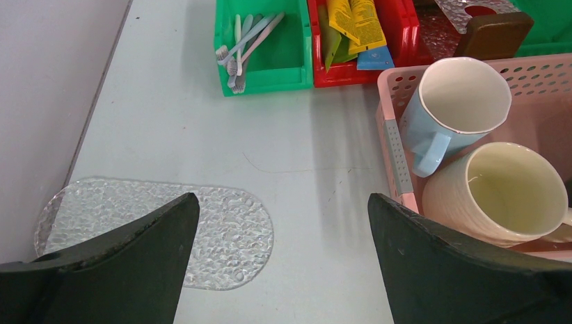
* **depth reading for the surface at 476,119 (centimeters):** 29.2
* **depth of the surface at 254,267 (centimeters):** 33.5
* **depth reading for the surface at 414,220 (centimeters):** 10.4
